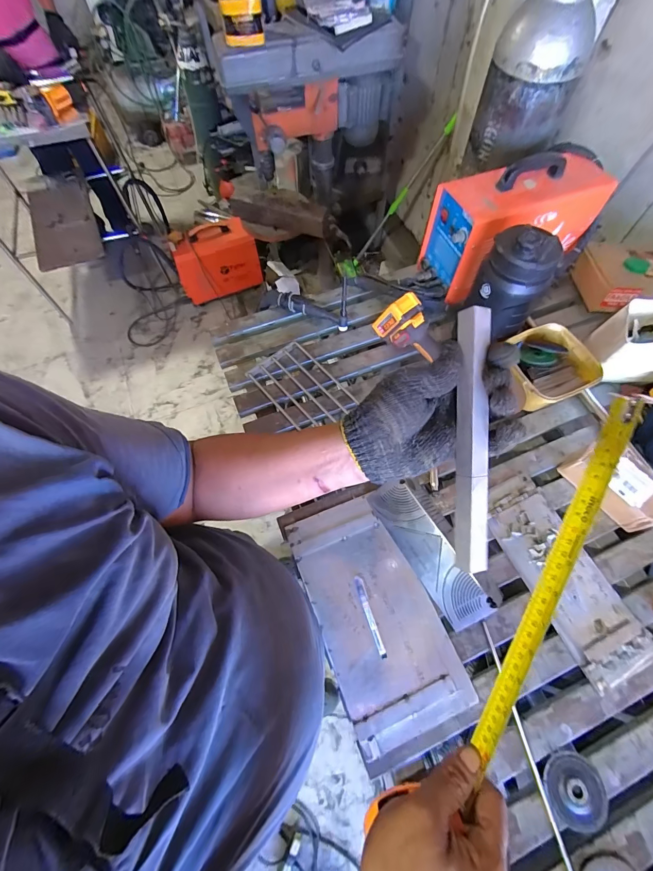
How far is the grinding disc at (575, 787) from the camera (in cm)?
52.7
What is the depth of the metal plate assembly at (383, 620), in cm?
63.6
